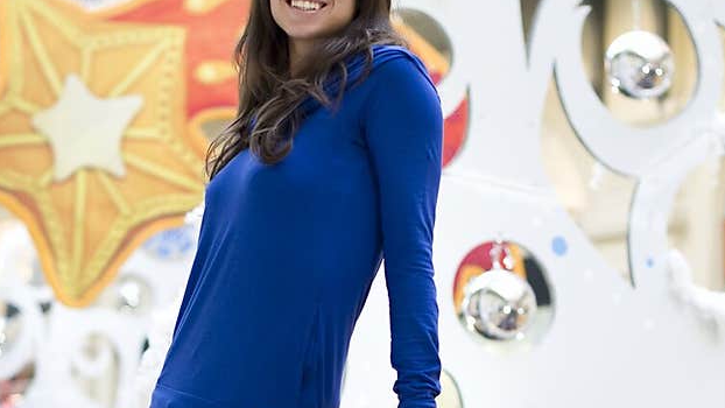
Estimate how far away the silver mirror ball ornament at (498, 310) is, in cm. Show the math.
Endpoints: (459, 307), (537, 307)
Physical size ≈ 26.4 cm
Size in the image = 537 - 459 = 78 px
Focal length ≈ 1910 px
Depth = focal length * physical size / size in the image = 1910 * 26.4 / 78 = 646.5 cm
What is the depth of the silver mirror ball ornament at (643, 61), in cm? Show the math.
Endpoints: (639, 29), (639, 102)
Physical size ≈ 24.9 cm
Size in the image = 102 - 29 = 73 px
Depth = focal length * physical size / size in the image = 1910 * 24.9 / 73 = 651.5 cm
